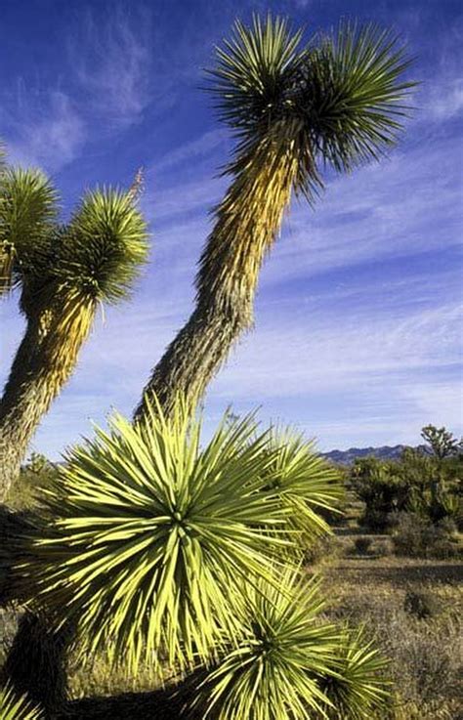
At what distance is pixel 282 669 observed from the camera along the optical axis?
4004mm

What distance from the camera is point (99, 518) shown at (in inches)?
120

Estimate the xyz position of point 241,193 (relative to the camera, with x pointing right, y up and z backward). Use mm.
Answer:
(84, 1362, -4965)

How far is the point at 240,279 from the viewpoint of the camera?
4535 millimetres

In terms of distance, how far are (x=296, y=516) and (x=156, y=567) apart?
1.79 meters

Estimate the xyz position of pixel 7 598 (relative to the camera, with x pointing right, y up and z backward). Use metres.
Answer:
(-1.32, -1.40, -3.56)

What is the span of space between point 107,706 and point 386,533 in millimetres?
15338

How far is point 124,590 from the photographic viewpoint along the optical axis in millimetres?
2773

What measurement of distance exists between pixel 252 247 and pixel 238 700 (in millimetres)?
3174

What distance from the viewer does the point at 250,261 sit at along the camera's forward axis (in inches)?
183

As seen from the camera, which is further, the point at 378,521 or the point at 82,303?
the point at 378,521

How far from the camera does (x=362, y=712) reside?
4641 millimetres

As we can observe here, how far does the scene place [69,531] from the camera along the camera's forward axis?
3.22m

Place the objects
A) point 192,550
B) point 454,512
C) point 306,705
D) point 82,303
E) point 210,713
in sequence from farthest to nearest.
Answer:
point 454,512 > point 82,303 > point 306,705 > point 210,713 > point 192,550

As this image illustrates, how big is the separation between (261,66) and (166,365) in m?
3.15

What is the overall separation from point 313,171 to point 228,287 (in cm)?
177

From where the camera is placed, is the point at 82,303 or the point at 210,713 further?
the point at 82,303

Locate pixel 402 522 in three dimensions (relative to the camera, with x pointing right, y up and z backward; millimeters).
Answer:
(5031, -4758, -17766)

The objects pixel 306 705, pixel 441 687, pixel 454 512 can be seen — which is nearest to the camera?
pixel 306 705

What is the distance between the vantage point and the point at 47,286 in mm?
7500

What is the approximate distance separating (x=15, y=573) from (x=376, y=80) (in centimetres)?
491

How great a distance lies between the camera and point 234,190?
507 cm
